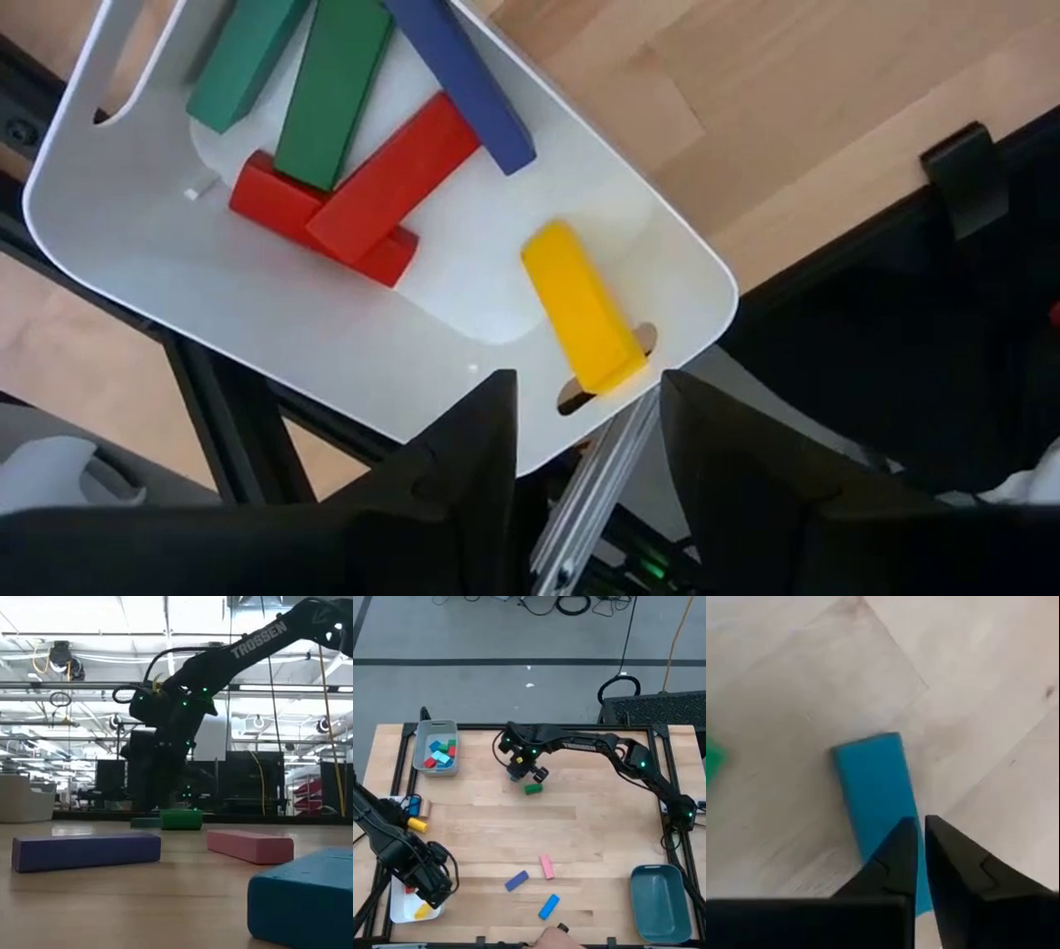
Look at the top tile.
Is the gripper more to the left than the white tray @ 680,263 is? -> yep
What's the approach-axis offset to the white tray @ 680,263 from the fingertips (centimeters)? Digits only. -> 11.2
